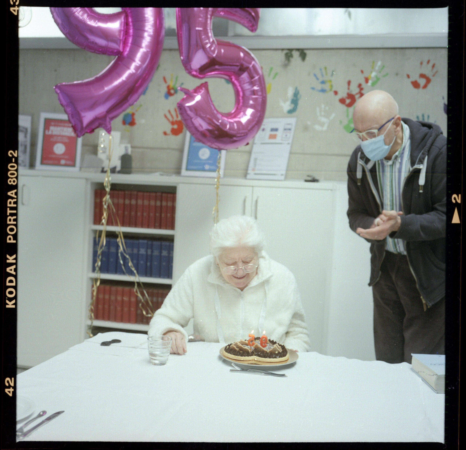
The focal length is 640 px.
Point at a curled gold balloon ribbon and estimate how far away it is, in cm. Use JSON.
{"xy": [121, 249], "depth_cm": 256.5}
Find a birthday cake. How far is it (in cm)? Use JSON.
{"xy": [256, 351], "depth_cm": 236.0}
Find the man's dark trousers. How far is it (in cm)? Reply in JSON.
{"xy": [404, 314], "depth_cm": 255.0}
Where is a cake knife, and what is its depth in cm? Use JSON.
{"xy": [256, 371], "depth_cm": 233.1}
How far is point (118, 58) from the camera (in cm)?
242.1
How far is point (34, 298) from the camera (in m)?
2.533
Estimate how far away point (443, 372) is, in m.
2.393
